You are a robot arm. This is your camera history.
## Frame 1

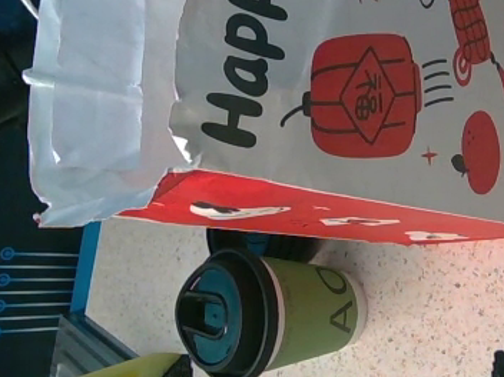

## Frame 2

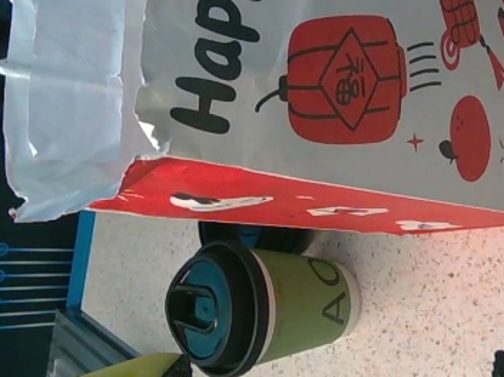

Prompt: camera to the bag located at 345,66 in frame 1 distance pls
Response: about 185 millimeters

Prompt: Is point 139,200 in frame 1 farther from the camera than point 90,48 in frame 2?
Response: no

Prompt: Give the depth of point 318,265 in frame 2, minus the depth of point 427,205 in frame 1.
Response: 185 millimeters

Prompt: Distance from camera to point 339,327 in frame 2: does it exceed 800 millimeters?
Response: no

